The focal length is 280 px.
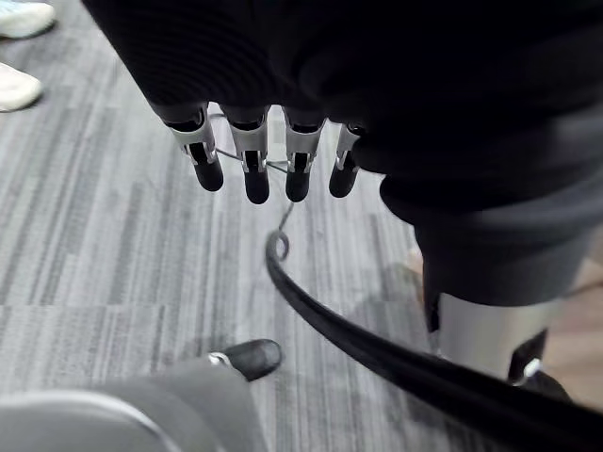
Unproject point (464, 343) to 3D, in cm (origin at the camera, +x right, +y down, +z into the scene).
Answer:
(3.8, 2.7, 7.0)

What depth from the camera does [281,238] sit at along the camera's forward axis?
25.13 inches

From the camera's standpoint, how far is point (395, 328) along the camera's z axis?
1.915 feet

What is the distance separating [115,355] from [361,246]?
525 mm

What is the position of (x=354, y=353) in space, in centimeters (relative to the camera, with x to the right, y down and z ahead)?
(1.5, 3.9, 9.3)

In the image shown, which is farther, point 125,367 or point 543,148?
point 125,367

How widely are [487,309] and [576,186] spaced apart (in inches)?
1.16

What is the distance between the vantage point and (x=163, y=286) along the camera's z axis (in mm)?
574

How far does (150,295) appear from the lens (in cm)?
56.6

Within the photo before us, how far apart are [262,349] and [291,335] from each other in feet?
0.20

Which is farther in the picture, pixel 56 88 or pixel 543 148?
pixel 56 88

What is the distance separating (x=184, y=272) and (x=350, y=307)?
35.1 cm

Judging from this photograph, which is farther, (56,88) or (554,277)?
(56,88)

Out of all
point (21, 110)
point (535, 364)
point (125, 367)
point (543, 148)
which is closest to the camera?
point (543, 148)

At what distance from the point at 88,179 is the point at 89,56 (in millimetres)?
412

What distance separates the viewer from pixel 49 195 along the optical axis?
0.63 m

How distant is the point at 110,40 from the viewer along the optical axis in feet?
0.23

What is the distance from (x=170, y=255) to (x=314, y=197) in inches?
13.54

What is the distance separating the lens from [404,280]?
62.9cm

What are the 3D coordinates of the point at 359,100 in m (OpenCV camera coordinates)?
(0.010, -0.027, 0.056)

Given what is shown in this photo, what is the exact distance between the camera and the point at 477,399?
64mm

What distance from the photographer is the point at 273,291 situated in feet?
1.95

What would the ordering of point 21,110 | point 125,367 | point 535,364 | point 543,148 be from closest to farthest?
point 543,148 < point 535,364 < point 125,367 < point 21,110
